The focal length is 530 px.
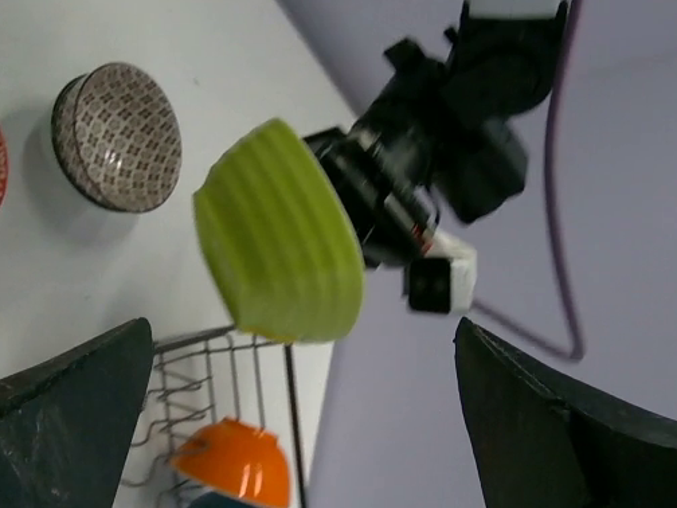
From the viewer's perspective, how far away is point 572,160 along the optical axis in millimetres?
781

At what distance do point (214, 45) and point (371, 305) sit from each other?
431mm

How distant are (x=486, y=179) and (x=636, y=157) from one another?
0.472 metres

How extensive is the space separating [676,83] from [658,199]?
7.62 inches

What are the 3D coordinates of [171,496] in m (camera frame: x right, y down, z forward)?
(-0.165, 0.239, 0.507)

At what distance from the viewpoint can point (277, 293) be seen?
21.7cm

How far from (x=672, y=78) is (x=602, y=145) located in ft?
0.444

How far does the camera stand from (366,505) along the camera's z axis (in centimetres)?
67.8

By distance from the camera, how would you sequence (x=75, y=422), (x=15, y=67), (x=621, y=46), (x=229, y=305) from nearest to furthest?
(x=75, y=422) < (x=229, y=305) < (x=15, y=67) < (x=621, y=46)

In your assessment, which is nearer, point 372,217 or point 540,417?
point 540,417

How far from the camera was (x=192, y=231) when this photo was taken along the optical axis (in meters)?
0.567

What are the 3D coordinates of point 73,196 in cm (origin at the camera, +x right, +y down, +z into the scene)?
(-22.9, -4.9, 44.7)

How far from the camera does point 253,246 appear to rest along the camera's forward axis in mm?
213

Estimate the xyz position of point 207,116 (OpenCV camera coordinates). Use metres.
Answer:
(-0.150, -0.157, 0.602)

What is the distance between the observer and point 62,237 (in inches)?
17.10

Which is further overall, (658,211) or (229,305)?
(658,211)

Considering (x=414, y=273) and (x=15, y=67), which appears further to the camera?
(x=15, y=67)

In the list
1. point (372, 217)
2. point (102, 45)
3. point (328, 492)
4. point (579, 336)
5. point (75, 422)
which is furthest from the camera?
point (328, 492)

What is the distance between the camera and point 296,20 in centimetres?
79.4

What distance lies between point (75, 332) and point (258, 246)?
0.302 m

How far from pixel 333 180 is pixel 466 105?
10.0 cm

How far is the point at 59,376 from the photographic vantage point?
99 mm

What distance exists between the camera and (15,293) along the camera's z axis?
1.299 ft
